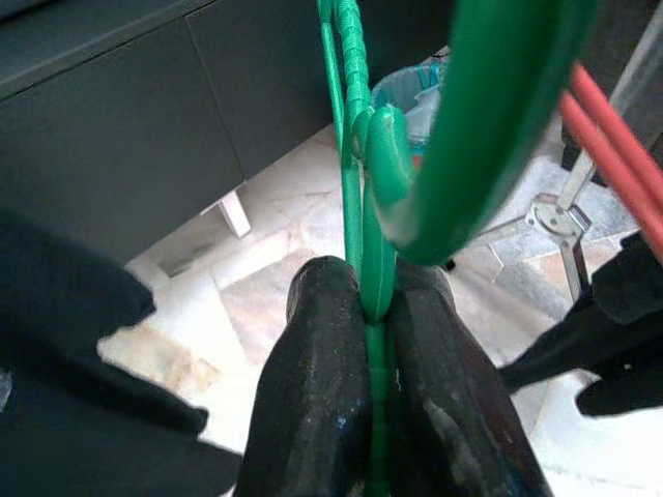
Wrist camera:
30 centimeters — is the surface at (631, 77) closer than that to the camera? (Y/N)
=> N.
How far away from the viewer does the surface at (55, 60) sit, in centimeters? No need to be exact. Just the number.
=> 49
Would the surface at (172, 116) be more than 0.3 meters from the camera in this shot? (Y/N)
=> Y.
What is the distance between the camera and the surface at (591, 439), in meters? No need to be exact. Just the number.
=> 0.68
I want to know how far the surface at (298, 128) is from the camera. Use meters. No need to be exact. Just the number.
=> 0.84
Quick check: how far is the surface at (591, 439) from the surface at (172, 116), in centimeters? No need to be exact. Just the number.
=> 83
